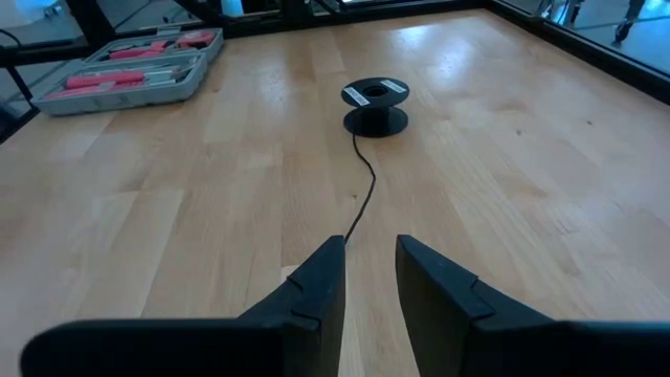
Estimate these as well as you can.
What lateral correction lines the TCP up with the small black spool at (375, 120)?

2.8 centimetres right

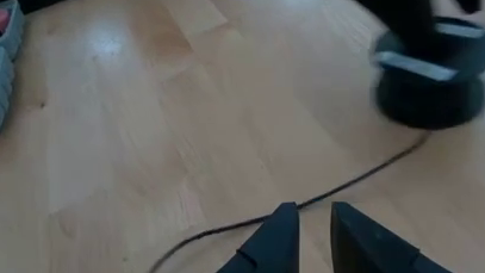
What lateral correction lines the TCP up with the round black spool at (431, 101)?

7.5 centimetres right

